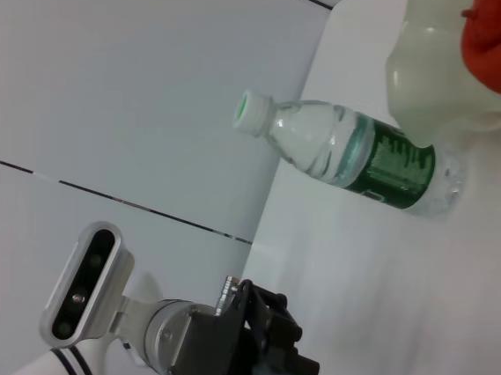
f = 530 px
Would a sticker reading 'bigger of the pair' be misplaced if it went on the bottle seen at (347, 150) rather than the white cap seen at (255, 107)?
No
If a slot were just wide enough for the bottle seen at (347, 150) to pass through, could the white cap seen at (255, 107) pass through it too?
Yes
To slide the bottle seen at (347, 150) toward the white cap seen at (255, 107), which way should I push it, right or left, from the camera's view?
Left
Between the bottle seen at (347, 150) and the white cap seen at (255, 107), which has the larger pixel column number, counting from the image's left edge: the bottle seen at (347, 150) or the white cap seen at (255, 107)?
The bottle
